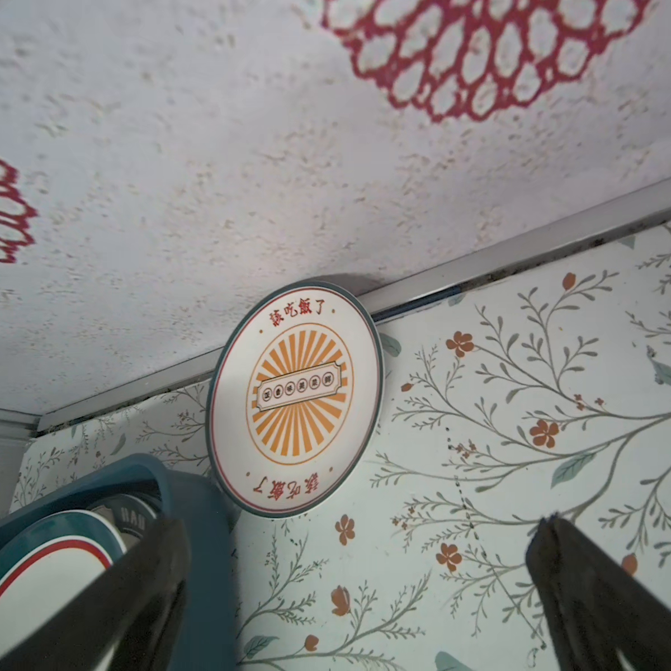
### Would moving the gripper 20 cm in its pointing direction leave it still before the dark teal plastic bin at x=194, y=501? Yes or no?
no

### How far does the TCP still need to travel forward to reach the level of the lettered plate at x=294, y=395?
19.6 cm

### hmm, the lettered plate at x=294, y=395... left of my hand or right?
left

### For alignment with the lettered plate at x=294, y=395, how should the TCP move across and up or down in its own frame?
5.8 cm to the left, 10.2 cm down

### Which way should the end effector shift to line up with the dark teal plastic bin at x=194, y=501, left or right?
left

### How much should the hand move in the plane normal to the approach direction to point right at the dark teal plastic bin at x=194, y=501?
12.5 cm to the left, 14.3 cm down

